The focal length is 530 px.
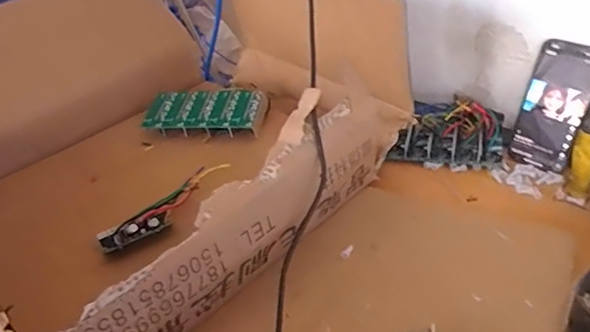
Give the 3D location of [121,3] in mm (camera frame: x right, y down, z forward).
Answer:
(-245, -230, 757)

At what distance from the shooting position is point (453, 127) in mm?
776

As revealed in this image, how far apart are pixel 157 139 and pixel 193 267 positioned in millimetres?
311

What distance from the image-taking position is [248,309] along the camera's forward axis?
56.6 cm

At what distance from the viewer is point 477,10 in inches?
29.52

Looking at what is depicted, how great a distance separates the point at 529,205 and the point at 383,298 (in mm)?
243

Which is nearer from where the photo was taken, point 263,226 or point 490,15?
point 263,226

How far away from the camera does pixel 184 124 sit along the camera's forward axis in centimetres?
73.9

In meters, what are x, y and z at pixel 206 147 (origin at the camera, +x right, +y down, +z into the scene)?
(-0.121, -0.025, 0.732)

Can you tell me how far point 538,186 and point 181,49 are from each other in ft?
1.869

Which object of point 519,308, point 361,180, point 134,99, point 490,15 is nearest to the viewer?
point 519,308

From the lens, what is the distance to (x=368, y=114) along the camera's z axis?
62.0 cm

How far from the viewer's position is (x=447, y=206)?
26.39 inches

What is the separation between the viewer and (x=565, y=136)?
69.6cm

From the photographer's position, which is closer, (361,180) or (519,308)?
(519,308)

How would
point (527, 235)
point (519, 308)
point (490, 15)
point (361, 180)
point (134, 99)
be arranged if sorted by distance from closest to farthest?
point (519, 308) < point (527, 235) < point (361, 180) < point (490, 15) < point (134, 99)

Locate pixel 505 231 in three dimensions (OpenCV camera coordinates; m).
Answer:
(0.243, 0.076, 0.619)

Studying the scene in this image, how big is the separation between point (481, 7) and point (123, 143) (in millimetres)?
532

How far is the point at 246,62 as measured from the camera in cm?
89.7

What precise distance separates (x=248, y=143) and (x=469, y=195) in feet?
0.975

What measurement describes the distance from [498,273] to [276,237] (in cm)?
23.6

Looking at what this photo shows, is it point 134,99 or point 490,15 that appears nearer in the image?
point 490,15

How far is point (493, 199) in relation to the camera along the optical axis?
68.2 centimetres
